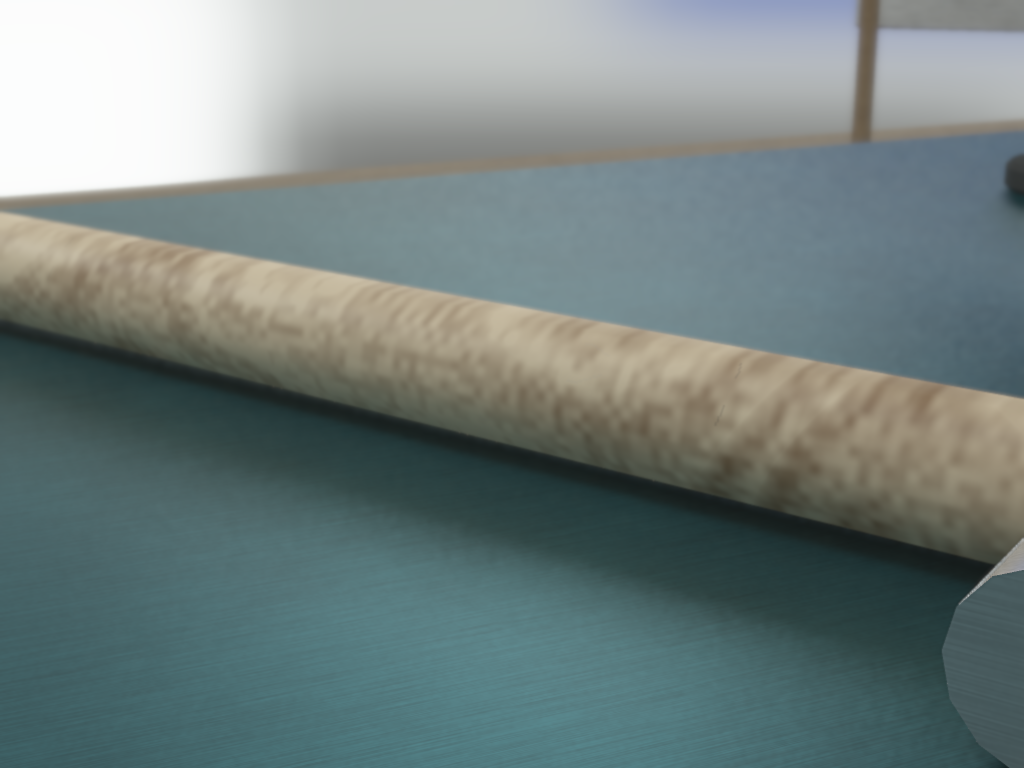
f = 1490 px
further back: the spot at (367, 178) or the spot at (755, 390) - the spot at (367, 178)
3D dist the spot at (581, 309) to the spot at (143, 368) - 0.107 m
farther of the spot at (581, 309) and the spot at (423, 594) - the spot at (581, 309)
